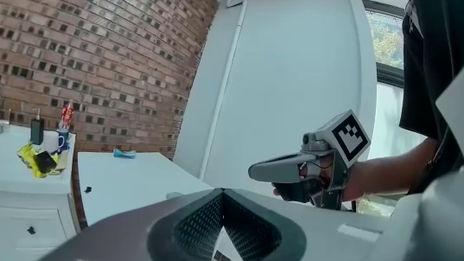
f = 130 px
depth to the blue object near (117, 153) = 26.5 inches
